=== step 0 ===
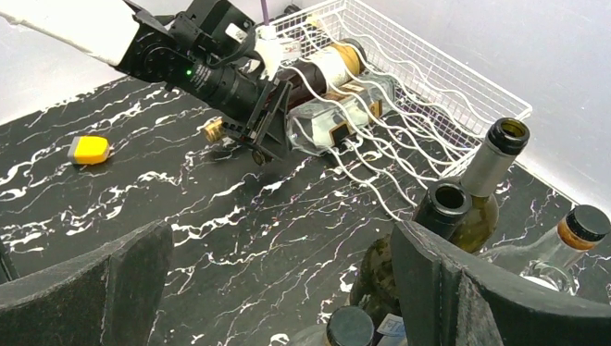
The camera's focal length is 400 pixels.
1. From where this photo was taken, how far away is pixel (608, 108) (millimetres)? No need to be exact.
571 mm
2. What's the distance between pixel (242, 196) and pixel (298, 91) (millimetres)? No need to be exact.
204 mm
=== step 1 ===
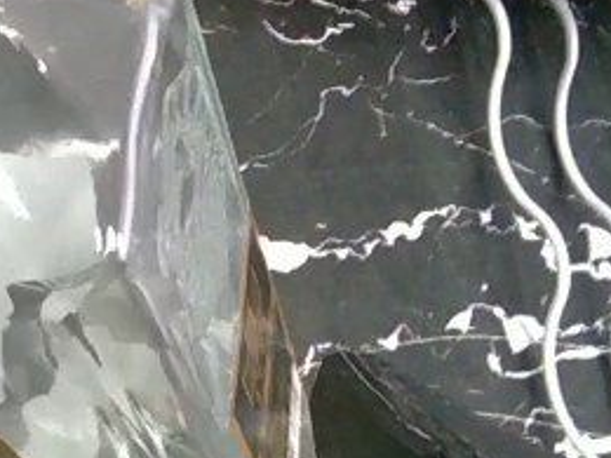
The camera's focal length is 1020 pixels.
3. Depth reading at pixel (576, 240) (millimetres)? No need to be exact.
436 mm
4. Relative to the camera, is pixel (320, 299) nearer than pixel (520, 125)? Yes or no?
yes
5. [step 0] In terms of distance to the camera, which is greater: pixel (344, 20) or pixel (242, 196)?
pixel (344, 20)
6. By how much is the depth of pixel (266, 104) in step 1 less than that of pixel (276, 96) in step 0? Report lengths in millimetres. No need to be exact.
173 mm
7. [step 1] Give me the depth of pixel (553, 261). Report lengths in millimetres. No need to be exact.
425 mm
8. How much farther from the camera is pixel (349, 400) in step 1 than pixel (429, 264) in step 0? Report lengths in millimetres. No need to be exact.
26 mm
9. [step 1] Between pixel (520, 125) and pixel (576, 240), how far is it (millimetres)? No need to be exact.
51 mm
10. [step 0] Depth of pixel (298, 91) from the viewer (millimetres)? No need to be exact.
674 mm
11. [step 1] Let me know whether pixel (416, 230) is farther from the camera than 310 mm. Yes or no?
yes
